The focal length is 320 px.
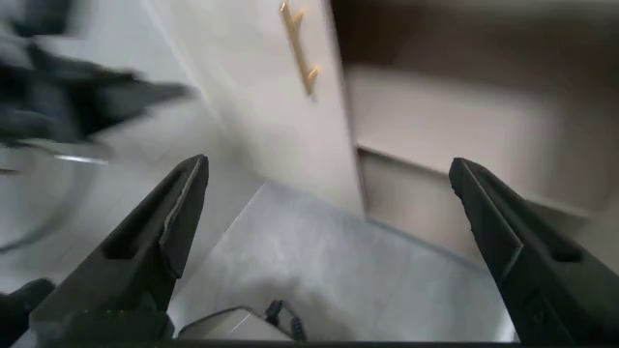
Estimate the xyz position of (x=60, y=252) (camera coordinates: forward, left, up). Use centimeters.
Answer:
(68.3, 53.6, -17.2)

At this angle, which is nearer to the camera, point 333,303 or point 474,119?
point 474,119

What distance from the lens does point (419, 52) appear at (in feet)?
2.50

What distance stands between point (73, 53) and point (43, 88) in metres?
0.39

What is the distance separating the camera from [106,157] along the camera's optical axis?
2.243 feet

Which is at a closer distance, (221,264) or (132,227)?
(132,227)

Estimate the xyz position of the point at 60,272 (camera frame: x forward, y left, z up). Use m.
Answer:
(0.699, 0.549, -0.219)

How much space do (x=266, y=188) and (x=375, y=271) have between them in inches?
18.72

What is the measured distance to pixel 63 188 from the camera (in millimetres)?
638

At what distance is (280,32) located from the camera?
462 mm

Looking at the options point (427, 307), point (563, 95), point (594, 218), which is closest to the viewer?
point (594, 218)

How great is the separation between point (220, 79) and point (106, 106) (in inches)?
16.19

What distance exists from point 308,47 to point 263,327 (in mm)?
532

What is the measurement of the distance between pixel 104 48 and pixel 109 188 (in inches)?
11.92

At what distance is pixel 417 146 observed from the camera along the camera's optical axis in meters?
0.60

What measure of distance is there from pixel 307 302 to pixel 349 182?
0.38 metres

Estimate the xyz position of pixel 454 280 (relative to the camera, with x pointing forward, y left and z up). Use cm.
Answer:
(82.1, -37.7, -27.9)

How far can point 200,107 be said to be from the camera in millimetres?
827

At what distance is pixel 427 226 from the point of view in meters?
0.79

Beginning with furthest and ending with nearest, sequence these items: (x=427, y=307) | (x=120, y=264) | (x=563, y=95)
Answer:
(x=427, y=307)
(x=563, y=95)
(x=120, y=264)

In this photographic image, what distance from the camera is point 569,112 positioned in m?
0.57

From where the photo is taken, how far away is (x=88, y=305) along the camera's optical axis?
0.06m

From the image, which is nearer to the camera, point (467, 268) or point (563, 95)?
point (563, 95)
